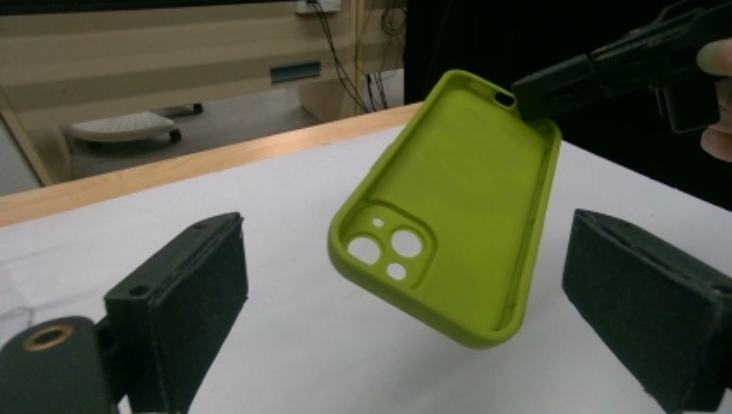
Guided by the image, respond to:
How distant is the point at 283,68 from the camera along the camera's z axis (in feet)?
4.669

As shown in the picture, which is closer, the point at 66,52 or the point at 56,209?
the point at 56,209

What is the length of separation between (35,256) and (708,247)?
550mm

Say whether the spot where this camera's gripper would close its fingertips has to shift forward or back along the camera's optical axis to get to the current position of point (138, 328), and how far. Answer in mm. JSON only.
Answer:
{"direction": "back", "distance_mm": 53}

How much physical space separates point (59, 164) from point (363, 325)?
1.616 m

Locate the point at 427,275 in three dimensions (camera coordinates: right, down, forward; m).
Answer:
(0.023, 0.026, 0.144)

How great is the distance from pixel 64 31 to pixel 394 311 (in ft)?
4.242

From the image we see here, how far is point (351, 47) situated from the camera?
149.7cm

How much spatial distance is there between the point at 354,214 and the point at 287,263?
156 mm

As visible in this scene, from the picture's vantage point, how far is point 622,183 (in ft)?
1.305

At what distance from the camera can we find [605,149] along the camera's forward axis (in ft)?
2.972

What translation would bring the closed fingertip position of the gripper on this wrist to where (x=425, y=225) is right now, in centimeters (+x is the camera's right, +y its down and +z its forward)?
(1.5, 0.0, 4.4)

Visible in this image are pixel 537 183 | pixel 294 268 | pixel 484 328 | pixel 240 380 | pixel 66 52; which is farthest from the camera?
pixel 66 52

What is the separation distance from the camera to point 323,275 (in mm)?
281

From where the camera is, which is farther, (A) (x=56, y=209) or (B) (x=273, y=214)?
(A) (x=56, y=209)

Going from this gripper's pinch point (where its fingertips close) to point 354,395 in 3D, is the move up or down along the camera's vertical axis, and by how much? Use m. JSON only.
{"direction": "down", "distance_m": 0.098}

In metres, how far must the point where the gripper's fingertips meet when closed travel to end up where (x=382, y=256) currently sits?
0.033

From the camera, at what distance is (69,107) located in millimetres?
1141

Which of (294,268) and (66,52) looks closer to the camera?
(294,268)

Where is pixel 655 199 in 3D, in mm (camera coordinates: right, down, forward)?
(291, -7, 375)

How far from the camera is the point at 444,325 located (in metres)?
0.130

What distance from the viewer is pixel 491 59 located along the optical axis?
46.88 inches

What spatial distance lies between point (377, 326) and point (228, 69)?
4.330ft

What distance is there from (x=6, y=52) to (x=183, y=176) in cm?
103.0

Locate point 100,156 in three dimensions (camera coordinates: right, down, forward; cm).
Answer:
(-116.2, -22.1, 162.1)

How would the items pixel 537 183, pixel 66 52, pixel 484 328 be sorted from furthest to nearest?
1. pixel 66 52
2. pixel 537 183
3. pixel 484 328

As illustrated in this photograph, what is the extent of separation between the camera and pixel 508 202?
17.7 cm
